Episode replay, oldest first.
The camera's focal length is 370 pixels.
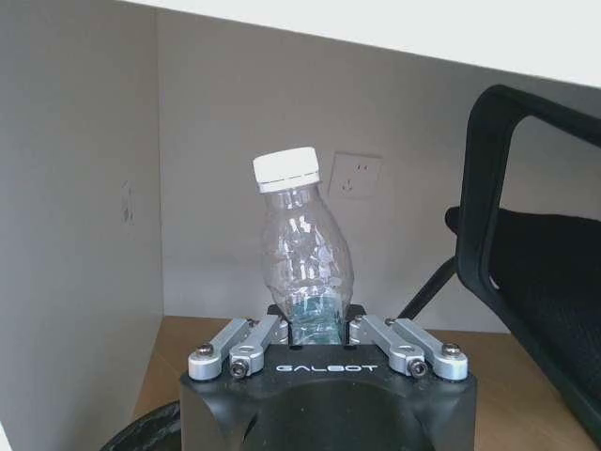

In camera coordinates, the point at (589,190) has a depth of 0.767 metres.
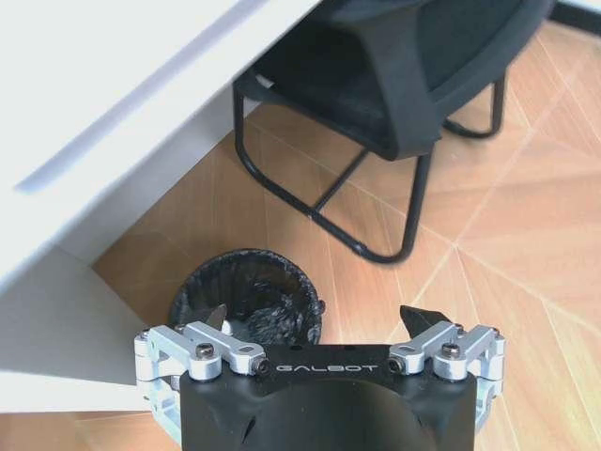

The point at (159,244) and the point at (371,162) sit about 0.619 metres from each other.
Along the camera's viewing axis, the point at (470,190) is 0.945 metres out.
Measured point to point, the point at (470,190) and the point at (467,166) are 0.081 metres apart.
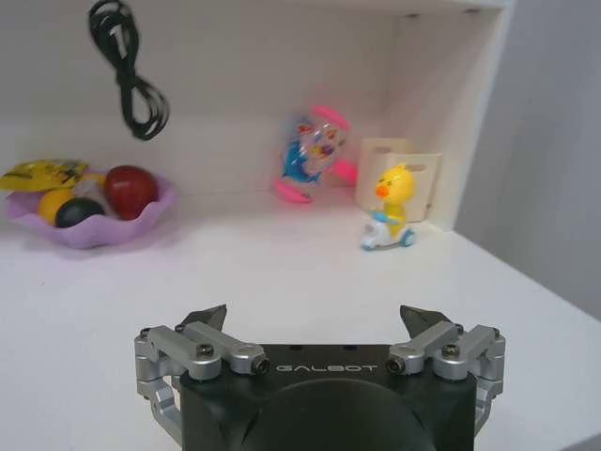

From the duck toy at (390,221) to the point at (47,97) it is 0.536 metres.
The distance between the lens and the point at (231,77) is 0.610 metres.
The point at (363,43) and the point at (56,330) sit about 0.629 metres from each other.
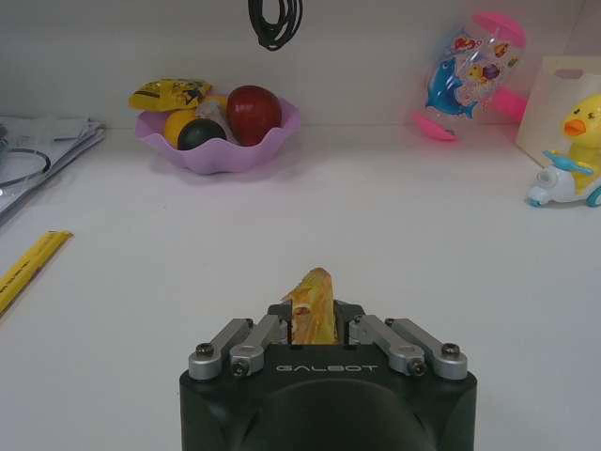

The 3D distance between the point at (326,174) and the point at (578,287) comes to 0.279 metres.
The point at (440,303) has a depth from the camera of 0.283 metres.
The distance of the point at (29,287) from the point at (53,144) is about 0.270 metres.
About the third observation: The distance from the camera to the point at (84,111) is 0.567 metres.
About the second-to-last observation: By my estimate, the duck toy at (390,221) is 0.505 metres from the camera.
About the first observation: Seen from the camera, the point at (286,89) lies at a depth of 0.608 metres.
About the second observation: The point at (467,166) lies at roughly 0.987 metres from the camera.
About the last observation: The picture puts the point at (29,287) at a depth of 0.295 metres.
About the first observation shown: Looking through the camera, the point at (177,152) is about 0.627 metres away.
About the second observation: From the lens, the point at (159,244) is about 0.967 metres away.
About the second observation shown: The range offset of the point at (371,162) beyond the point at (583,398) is 0.338 metres.
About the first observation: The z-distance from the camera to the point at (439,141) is 0.681 metres.
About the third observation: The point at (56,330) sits 0.339 metres from the camera.
